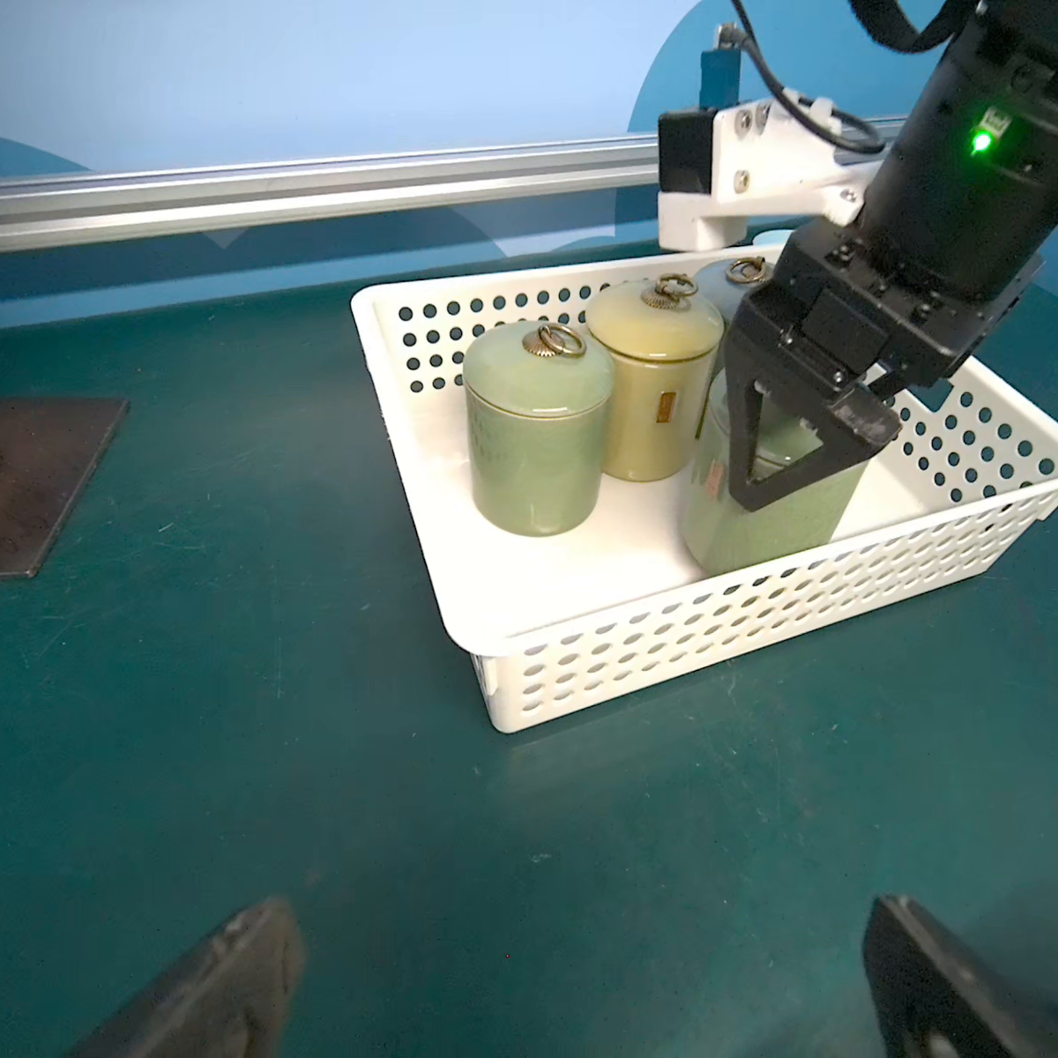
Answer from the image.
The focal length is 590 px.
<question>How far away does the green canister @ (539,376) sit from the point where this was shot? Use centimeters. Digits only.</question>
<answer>29</answer>
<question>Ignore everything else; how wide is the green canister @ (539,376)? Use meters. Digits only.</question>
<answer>0.07</answer>
